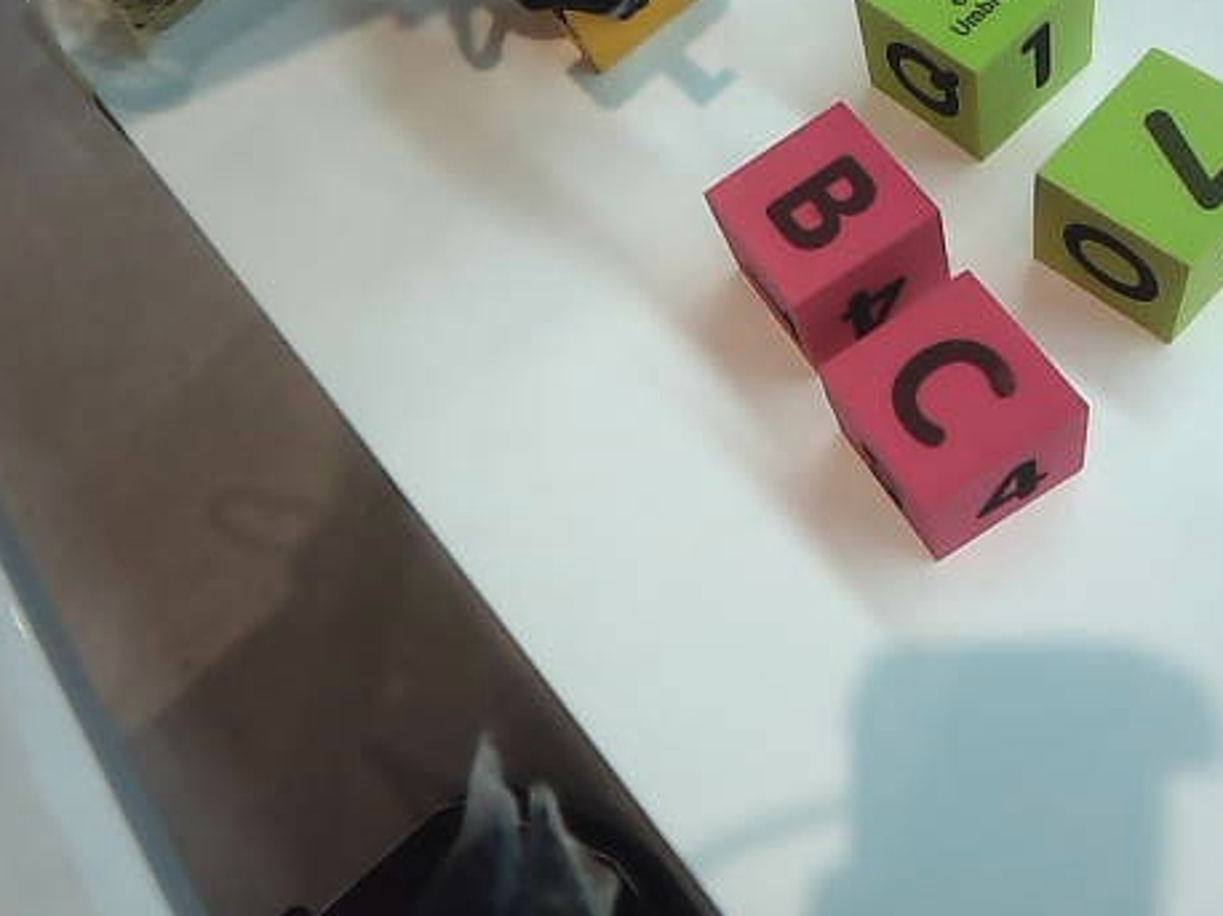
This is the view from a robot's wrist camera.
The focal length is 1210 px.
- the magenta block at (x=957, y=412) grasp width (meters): 0.054
